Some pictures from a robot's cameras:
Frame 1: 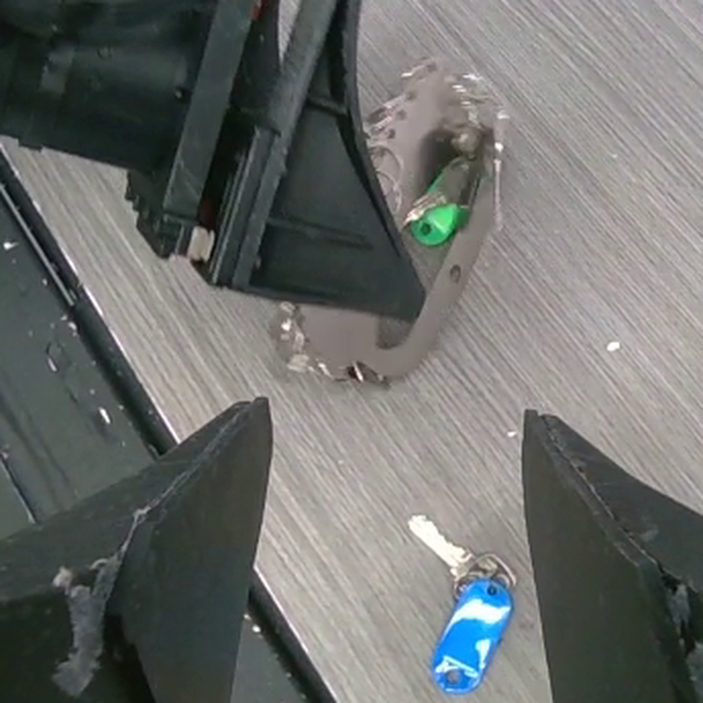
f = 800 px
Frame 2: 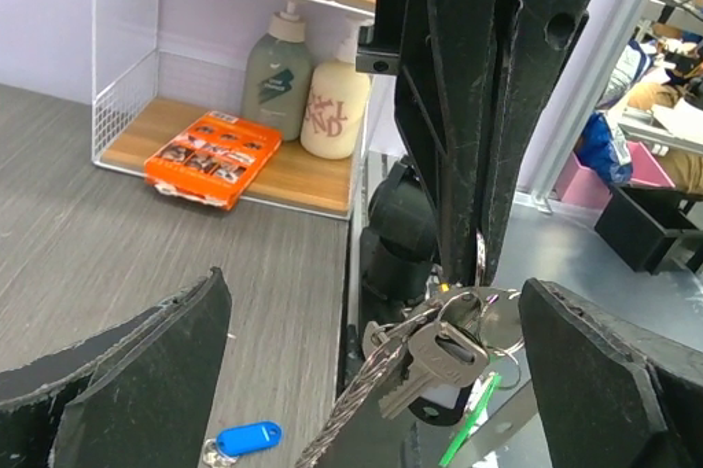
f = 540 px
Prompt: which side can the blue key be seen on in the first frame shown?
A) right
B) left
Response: A)

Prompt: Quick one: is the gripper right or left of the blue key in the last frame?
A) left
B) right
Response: B)

